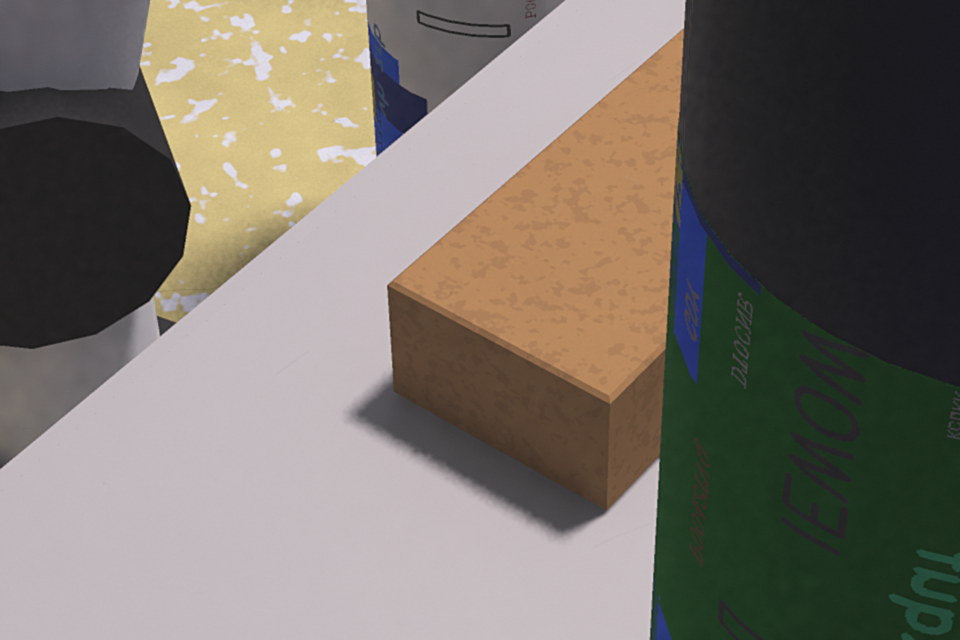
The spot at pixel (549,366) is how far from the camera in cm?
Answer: 38
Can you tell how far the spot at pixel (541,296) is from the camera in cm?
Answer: 39
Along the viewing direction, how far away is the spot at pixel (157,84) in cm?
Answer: 81
